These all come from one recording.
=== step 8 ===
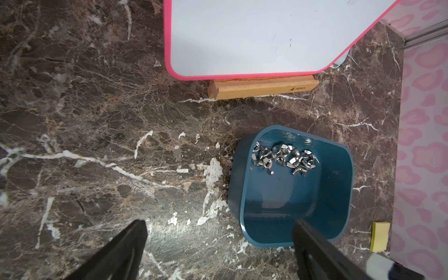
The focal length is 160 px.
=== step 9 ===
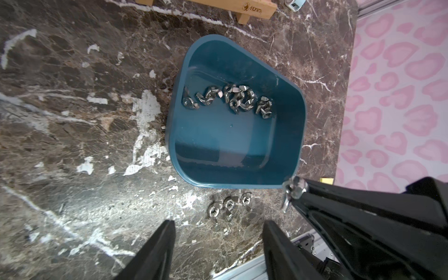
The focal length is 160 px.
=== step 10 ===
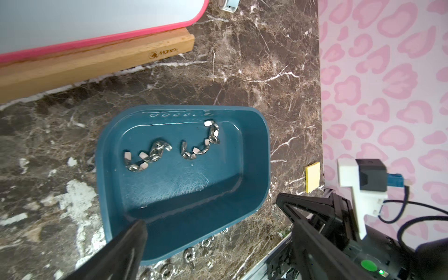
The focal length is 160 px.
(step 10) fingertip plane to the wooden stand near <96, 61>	9.5 cm
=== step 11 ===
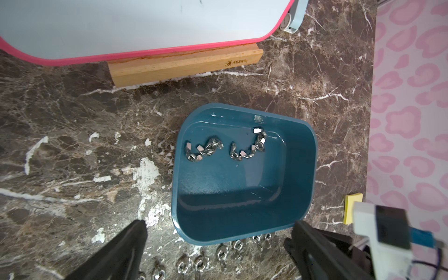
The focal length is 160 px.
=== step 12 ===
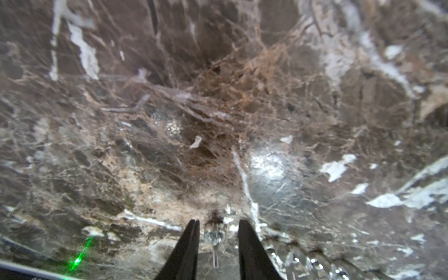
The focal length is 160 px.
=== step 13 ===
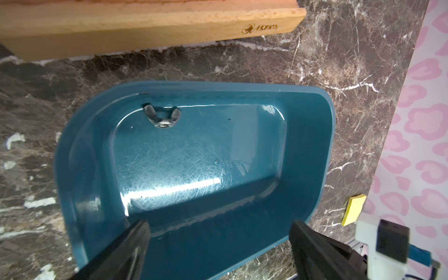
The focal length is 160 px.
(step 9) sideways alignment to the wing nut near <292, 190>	5.7 cm right
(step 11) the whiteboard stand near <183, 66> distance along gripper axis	13.1 cm
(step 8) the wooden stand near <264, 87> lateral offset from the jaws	6.5 cm right
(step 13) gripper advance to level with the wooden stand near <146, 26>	4.1 cm
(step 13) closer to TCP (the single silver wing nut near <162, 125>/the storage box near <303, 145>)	the single silver wing nut
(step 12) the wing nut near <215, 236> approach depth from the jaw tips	1.2 cm
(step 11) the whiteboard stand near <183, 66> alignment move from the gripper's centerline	3.9 cm left and 7.7 cm up
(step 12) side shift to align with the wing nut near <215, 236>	0.3 cm left
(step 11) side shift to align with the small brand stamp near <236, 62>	2.4 cm right
